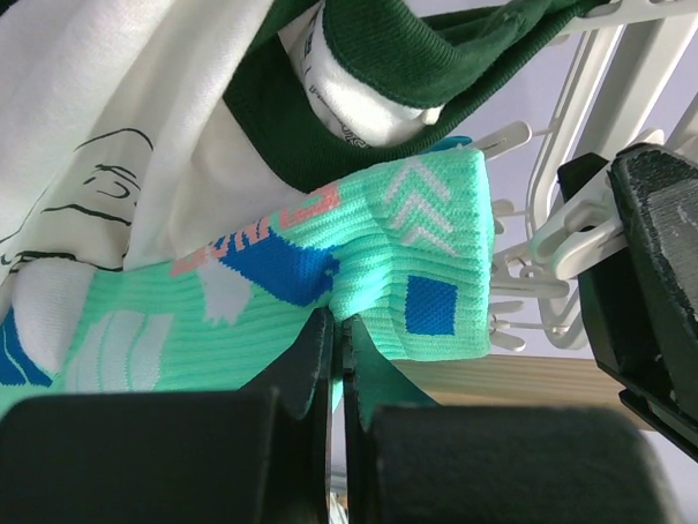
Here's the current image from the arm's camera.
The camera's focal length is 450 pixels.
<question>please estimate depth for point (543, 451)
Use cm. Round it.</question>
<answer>3 cm</answer>
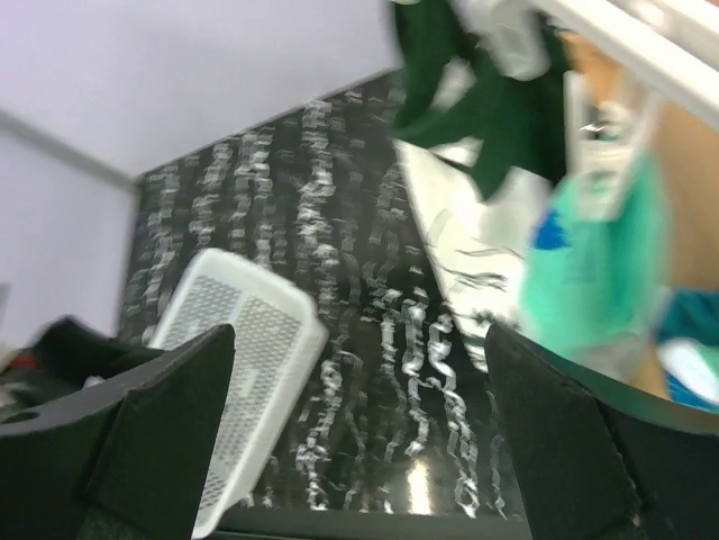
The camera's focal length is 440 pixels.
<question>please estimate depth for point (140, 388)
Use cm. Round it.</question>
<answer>9 cm</answer>
